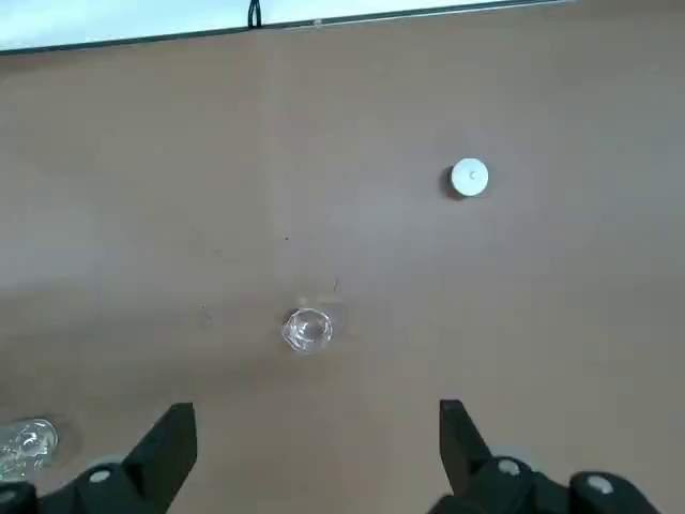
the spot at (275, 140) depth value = 24 in
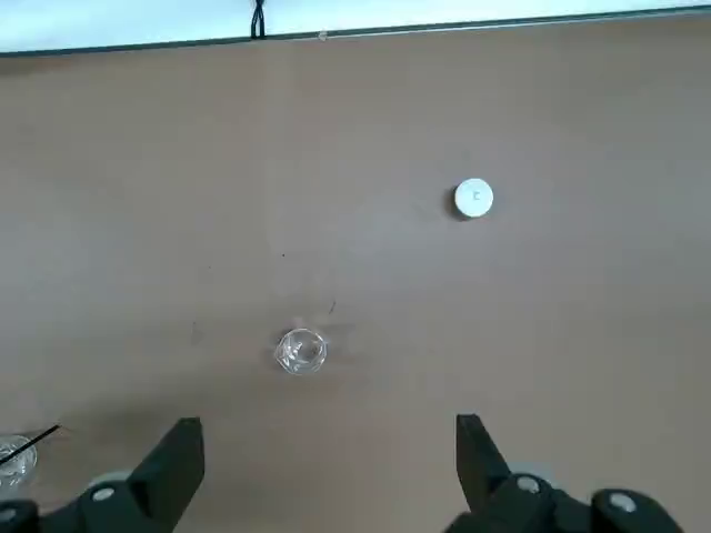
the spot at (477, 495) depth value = 5 in
